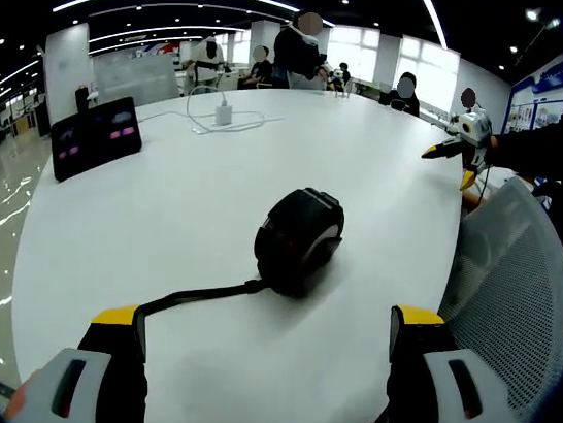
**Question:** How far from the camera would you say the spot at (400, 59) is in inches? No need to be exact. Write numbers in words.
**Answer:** one hundred forty-nine inches

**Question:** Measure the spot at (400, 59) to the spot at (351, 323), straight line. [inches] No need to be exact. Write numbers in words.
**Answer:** two hundred thirty-five inches

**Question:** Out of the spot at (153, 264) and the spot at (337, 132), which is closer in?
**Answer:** the spot at (153, 264)

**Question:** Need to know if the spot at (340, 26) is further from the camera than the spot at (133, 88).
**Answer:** yep

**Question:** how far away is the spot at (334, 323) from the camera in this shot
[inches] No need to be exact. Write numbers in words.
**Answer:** seven inches

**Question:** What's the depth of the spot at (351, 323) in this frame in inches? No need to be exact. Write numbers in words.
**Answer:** seven inches

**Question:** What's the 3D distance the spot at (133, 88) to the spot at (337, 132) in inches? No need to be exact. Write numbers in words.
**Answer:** forty inches

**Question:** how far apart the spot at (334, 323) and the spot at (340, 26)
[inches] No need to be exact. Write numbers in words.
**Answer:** two hundred eighty-one inches

